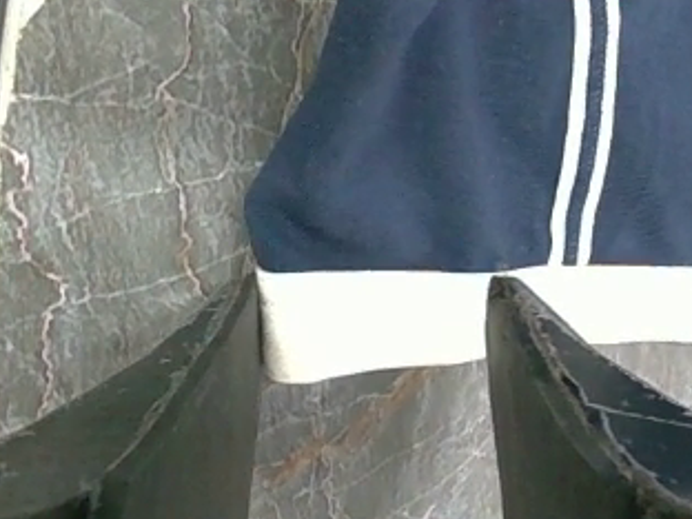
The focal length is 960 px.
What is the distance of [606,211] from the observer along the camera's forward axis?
181mm

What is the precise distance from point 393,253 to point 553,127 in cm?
3.9

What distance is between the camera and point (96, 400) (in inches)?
3.83

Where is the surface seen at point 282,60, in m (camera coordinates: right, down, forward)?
(-0.010, -0.031, 0.150)

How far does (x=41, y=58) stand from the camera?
0.438 feet

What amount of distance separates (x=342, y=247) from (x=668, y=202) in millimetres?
73

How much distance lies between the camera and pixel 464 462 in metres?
0.185

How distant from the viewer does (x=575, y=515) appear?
7.8 cm

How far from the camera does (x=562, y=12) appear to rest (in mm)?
166

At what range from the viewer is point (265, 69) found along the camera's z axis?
0.149 meters

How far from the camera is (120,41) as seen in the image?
0.453ft

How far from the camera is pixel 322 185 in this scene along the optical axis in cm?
14.8

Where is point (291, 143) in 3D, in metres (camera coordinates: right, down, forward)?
(-0.008, -0.018, 0.147)

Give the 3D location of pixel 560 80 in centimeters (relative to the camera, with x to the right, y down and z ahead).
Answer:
(3.8, -3.2, 16.8)

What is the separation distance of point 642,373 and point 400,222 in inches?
3.05

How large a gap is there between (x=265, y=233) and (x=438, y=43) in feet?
0.138

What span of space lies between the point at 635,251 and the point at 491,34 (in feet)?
0.185
